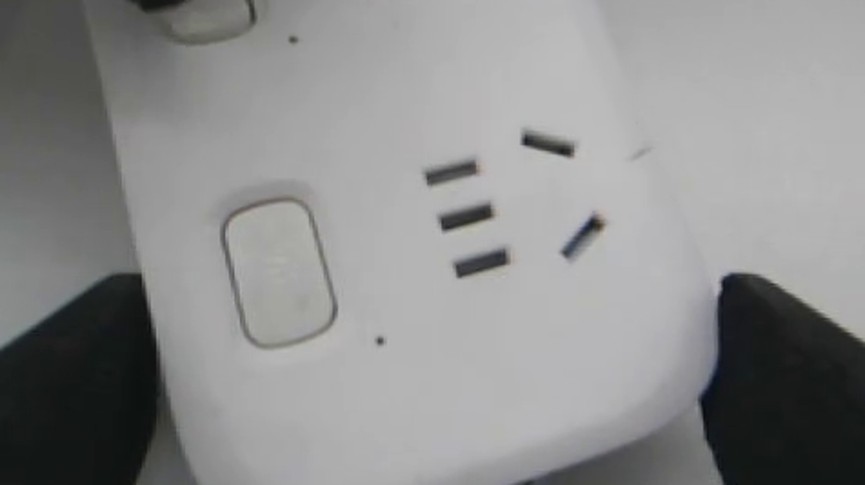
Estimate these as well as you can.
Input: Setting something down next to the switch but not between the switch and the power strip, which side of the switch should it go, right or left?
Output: left
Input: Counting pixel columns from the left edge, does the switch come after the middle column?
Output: no
